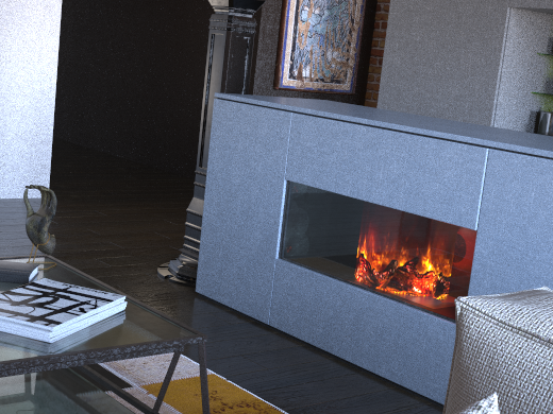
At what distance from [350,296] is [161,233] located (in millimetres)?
2070

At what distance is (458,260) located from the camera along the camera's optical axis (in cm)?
287

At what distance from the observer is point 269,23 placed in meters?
6.58

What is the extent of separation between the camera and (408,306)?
3026 millimetres

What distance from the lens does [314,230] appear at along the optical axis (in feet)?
11.0

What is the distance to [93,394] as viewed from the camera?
2.20m

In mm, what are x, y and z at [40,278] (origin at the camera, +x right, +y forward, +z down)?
(-592, 2361, 180)

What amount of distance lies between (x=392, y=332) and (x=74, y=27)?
6.25 metres

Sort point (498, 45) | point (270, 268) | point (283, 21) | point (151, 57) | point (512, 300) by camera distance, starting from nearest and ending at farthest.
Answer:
point (512, 300)
point (270, 268)
point (498, 45)
point (283, 21)
point (151, 57)

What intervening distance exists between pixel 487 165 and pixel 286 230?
946mm

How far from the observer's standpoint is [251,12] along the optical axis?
4038 millimetres

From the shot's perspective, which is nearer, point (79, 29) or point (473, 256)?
point (473, 256)

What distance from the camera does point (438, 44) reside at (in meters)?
5.84

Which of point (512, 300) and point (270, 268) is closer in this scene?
point (512, 300)

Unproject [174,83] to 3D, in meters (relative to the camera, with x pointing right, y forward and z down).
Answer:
(-0.79, 7.34, -0.96)

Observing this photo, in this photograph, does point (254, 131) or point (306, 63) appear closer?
point (254, 131)

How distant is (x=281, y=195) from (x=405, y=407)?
0.95 meters

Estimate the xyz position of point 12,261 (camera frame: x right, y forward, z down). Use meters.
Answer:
(-0.68, 2.41, 0.14)

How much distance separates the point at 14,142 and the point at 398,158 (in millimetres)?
3173

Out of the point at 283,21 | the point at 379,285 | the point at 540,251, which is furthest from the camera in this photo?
the point at 283,21

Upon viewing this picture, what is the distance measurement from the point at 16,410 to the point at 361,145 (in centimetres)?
153

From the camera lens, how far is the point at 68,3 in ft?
28.3

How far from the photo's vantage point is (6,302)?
2023 millimetres
